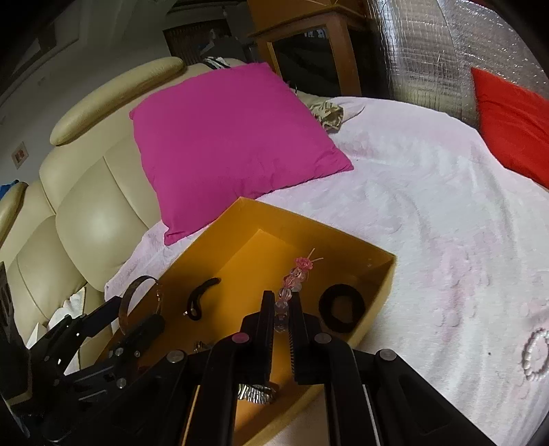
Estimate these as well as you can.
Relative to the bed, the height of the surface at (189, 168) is 105 mm.
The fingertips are 84 mm off the bed.
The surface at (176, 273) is 46 mm above the bed.
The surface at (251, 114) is 140 mm above the bed.
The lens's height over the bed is 196 mm.
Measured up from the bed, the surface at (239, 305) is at 0 mm.
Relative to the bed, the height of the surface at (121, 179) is 144 mm.
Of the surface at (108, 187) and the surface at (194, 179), the surface at (194, 179) is lower.
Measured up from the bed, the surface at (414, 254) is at 0 mm.
